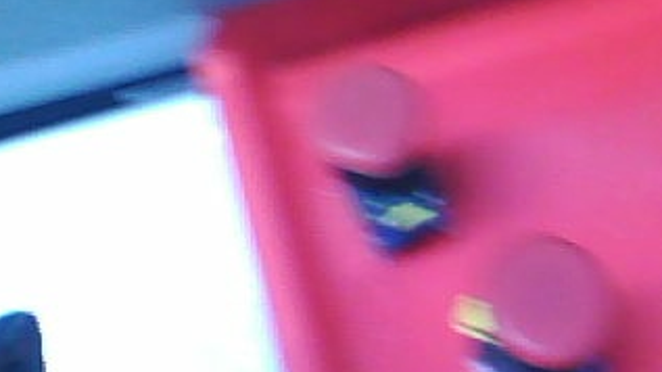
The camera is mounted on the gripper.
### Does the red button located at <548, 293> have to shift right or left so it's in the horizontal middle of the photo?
left

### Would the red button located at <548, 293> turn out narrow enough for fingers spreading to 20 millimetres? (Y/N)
N

